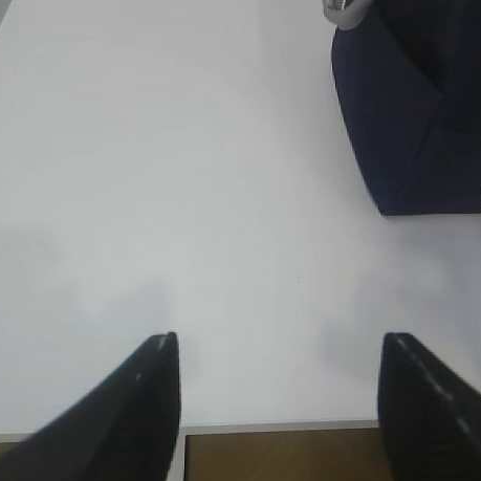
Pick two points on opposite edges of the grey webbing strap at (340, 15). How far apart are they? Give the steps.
Physical span ≈ 2.6 cm
Edges: (325, 15), (365, 15)
Span in pixels = 365 - 325 = 40 px
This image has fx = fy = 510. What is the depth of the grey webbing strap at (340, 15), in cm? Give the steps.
Depth = focal length · physical span / span in pixels = 510 · 2.6 / 40 = 33.1 cm
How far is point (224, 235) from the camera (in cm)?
32.6
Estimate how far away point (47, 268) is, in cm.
29.7
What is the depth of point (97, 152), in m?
0.359
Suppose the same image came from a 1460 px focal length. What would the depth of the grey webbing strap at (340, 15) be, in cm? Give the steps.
Depth = focal length · physical span / span in pixels = 1460 · 2.6 / 40 = 94.9 cm
